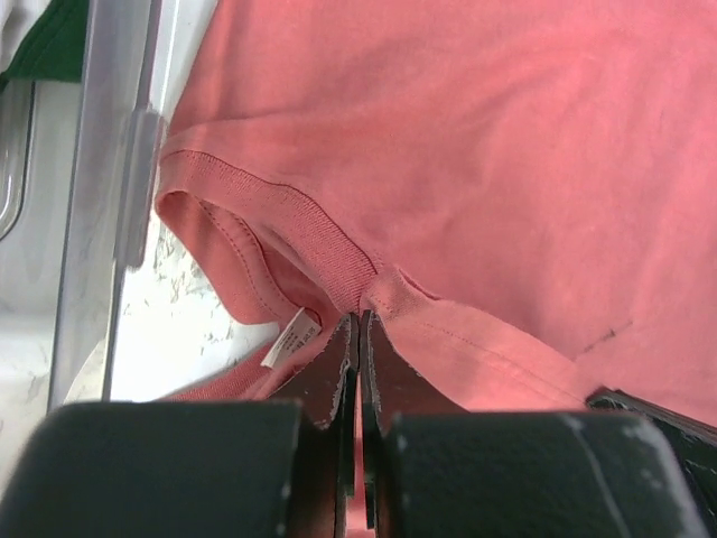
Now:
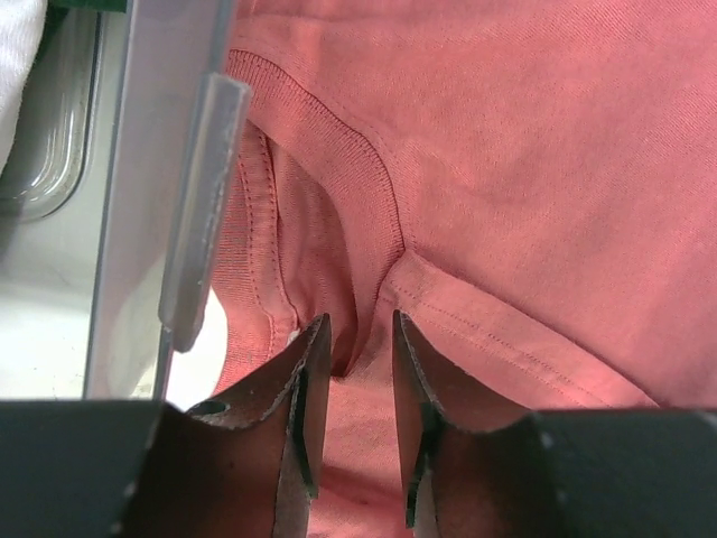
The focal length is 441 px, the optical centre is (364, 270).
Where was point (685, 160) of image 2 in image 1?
[495, 168]
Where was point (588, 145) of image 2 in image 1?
[424, 161]
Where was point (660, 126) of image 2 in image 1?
[472, 145]
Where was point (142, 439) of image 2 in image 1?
on the gripper
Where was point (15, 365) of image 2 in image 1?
out of view
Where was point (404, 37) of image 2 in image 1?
[278, 93]
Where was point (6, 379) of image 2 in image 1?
out of view
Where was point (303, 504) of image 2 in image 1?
on the gripper
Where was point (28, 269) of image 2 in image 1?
out of view
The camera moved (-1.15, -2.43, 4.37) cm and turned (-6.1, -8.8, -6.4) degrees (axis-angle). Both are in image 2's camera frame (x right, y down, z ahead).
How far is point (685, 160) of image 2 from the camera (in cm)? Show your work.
In image 1: (495, 168)
Lens distortion: small
With the camera's turn undone = (495, 168) rotated by (6.1, 8.8, 6.4) degrees = (593, 130)
Shift in x = 593 - 685 = -92 px
Pixels from centre = 593 - 364 = 229 px
Depth = (focal length * move right - pixels from centre * move ahead) / shift = (441 * (-1.15) - 229 * 4.37) / (-92) = (-507.15 - 1000.73) / (-92) = -1507.88 / (-92) = 16.4 cm
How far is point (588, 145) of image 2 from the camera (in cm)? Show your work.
In image 1: (424, 161)
Lens distortion: small
With the camera's turn undone = (424, 161) rotated by (6.1, 8.8, 6.4) degrees = (514, 117)
Shift in x = 514 - 588 = -74 px
Pixels from centre = 514 - 364 = 150 px
Depth = (focal length * move right - pixels from centre * move ahead) / shift = (441 * (-1.15) - 150 * 4.37) / (-74) = (-507.15 - 655.5) / (-74) = -1162.65 / (-74) = 15.7 cm
